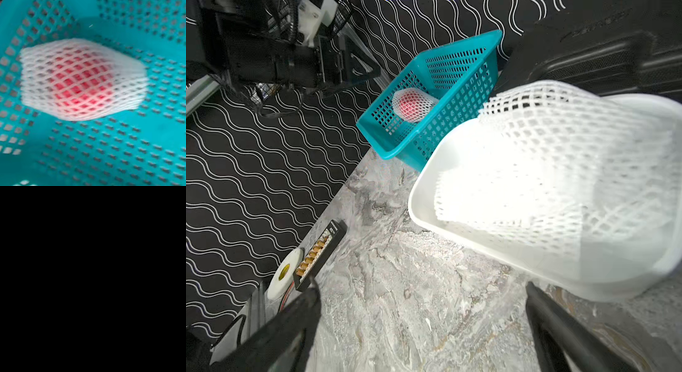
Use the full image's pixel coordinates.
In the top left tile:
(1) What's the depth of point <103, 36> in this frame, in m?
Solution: 0.313
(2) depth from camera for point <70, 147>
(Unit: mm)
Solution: 290
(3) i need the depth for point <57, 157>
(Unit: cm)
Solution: 29.0
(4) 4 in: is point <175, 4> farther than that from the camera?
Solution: Yep
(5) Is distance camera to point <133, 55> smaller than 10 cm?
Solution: Nope
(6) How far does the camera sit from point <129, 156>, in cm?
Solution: 27.1
